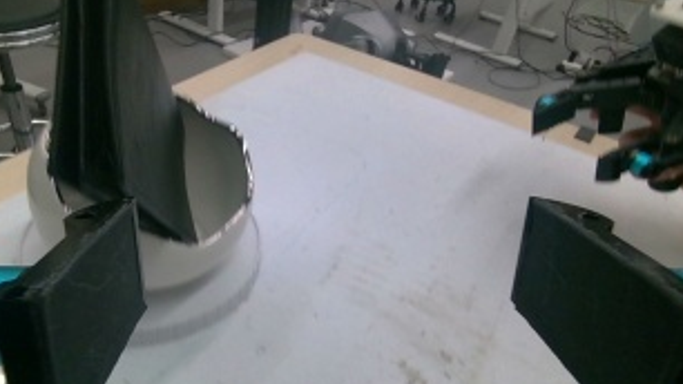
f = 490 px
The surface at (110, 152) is 16.3 centimeters above the work surface.
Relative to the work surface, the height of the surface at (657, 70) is 15.5 centimeters.
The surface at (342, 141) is 0.0 centimeters above the work surface.
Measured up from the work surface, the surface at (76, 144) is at 16.6 centimeters.
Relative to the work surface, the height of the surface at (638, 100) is 12.9 centimeters.
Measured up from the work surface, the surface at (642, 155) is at 11.1 centimeters.
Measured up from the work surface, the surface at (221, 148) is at 7.9 centimeters.
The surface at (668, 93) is 14.4 centimeters above the work surface.
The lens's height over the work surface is 25.5 centimeters.
